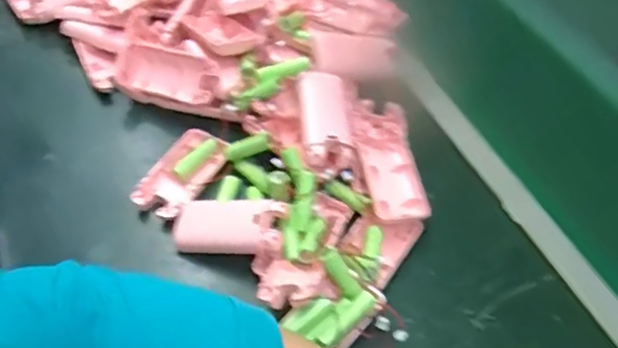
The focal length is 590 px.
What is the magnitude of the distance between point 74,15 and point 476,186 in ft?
1.43

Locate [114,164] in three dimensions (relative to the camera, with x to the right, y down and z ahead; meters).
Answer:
(-0.176, -0.009, 0.537)

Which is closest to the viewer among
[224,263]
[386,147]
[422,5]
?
[224,263]

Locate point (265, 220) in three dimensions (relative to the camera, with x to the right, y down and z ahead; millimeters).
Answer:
(-33, 36, 460)

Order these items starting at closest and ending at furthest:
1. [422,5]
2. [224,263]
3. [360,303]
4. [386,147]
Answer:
1. [360,303]
2. [224,263]
3. [386,147]
4. [422,5]

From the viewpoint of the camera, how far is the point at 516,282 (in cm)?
48.6

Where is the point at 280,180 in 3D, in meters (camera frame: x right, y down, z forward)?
(-0.023, 0.005, 0.478)

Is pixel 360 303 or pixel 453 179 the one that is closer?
pixel 360 303

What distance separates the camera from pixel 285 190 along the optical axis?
0.48m

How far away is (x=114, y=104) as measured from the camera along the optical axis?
1.930 ft

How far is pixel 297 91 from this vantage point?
52.7 centimetres

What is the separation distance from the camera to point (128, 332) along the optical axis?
0.29 m

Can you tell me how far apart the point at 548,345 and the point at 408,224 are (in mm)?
139

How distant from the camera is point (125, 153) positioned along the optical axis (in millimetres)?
547

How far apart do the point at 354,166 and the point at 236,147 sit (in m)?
0.10

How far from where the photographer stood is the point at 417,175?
509mm

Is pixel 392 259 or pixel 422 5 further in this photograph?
pixel 422 5

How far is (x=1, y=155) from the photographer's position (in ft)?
1.73

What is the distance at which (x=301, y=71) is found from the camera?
1.749 feet

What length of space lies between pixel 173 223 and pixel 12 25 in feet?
1.09

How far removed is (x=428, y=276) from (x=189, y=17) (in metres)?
0.35

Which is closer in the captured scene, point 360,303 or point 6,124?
point 360,303

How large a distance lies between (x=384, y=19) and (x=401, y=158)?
183 millimetres
